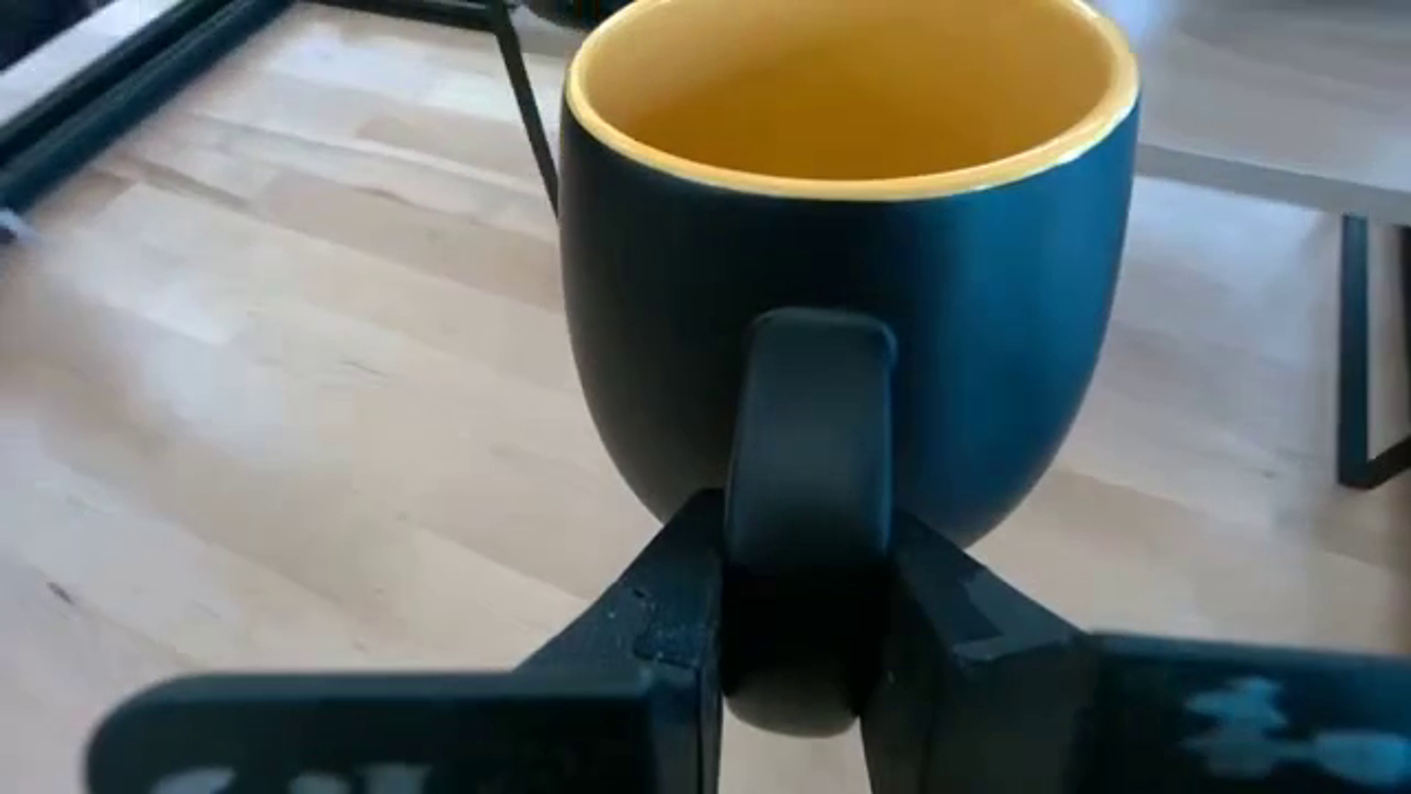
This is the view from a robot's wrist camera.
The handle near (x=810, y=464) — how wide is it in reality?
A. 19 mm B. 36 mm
A
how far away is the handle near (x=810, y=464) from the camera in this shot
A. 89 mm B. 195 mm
A
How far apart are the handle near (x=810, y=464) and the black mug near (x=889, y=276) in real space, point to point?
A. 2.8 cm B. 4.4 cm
A
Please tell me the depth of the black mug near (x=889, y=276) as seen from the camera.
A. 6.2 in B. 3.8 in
B
